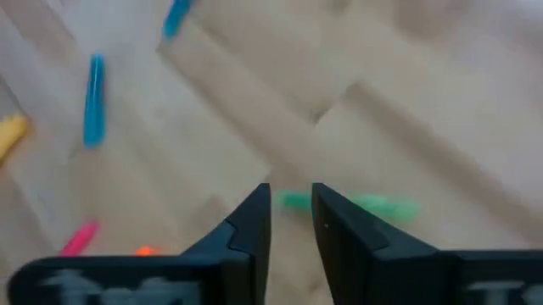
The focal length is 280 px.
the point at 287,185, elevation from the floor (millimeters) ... 0
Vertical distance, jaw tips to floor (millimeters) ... 84
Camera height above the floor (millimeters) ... 194
